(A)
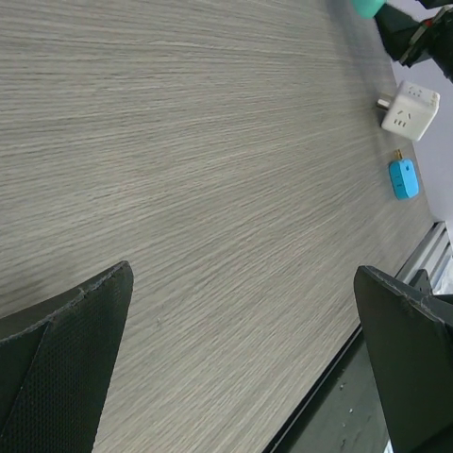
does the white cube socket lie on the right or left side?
right
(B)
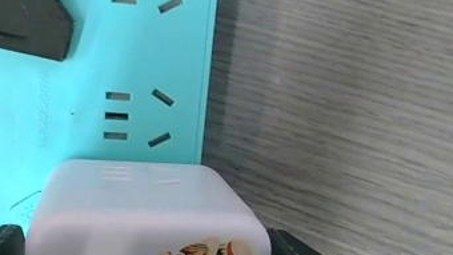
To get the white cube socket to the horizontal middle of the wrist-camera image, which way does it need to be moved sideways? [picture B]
right
